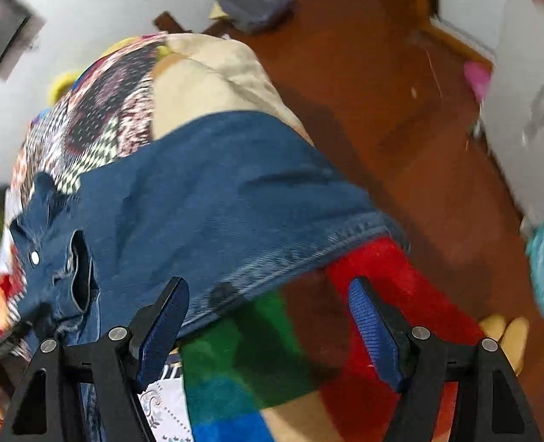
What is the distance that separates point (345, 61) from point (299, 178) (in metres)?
0.954

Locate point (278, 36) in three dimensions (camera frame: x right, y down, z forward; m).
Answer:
(0.032, -0.894, 1.056)

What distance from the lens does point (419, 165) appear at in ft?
2.184

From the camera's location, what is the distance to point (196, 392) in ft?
0.425

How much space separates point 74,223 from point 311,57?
1035 millimetres

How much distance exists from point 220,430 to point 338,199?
0.156 metres

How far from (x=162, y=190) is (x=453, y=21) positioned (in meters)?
1.074

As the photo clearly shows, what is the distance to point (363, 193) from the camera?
0.169m

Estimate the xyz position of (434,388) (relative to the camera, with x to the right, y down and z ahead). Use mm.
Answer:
(42, 44, 49)

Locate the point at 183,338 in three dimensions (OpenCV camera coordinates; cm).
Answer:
(-5.5, 7.4, 14.6)

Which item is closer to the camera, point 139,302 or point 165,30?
point 139,302

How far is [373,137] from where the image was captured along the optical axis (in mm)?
746

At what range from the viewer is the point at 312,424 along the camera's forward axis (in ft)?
0.329

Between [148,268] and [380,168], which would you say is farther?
[380,168]

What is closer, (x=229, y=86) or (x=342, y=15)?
(x=229, y=86)

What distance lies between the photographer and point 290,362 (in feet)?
0.390

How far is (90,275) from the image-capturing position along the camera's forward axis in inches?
9.54

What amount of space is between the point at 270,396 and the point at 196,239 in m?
0.102

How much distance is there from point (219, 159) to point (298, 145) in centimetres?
5.7

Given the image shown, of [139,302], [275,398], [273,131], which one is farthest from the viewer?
[273,131]

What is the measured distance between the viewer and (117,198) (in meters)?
0.193

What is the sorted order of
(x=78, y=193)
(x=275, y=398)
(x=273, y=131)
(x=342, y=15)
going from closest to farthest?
(x=275, y=398)
(x=273, y=131)
(x=78, y=193)
(x=342, y=15)

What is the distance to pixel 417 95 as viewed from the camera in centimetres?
71.2
